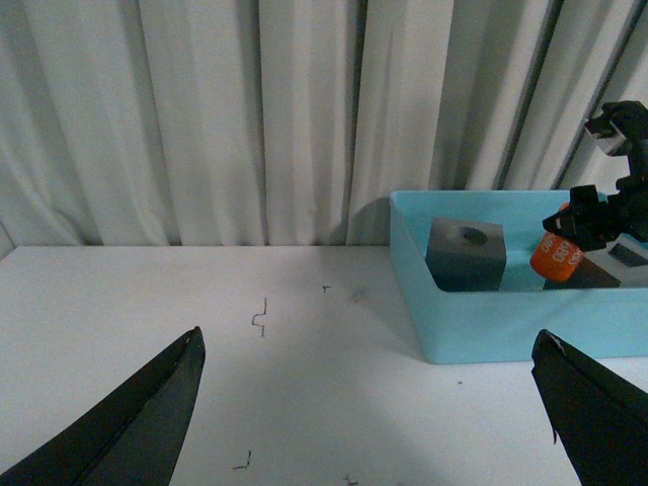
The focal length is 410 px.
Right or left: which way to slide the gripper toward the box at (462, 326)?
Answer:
Right.
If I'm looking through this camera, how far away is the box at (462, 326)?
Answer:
15.5 inches.
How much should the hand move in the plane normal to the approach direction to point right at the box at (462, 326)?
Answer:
Right: 5.0 inches; down: 7.6 inches.
